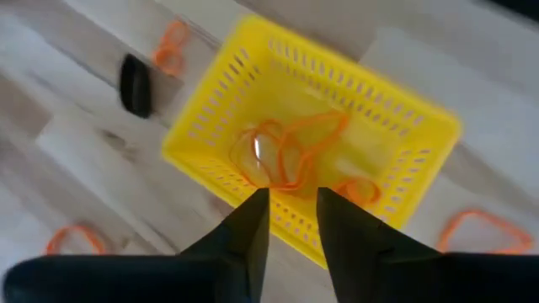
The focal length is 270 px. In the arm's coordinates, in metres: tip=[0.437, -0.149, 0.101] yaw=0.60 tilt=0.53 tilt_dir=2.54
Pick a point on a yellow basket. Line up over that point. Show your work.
Yellow basket: pixel (278, 78)
Where the gripper would land: (313, 196)
Error right in the picture ≈ -0.026 m
Error up in the picture ≈ 0.097 m
Picture right, in the arm's axes = (cos(yaw), sin(yaw)) = (cos(0.60), sin(0.60)) = (0.825, 0.565)
Picture up, in the arm's axes = (-sin(yaw), cos(yaw)) = (-0.565, 0.825)
Move = error right · picture right + error up · picture up = -0.026 · (0.825, 0.565) + 0.097 · (-0.565, 0.825) = (-0.076, 0.065) m
Goal = tip + move = (0.437, -0.149) + (-0.076, 0.065) = (0.361, -0.084) m
Distance to move = √((-0.076)² + 0.065²) = 0.100 m
Lined up to begin with (within 0.02 m)? 0.100 ≥ 0.02, so no
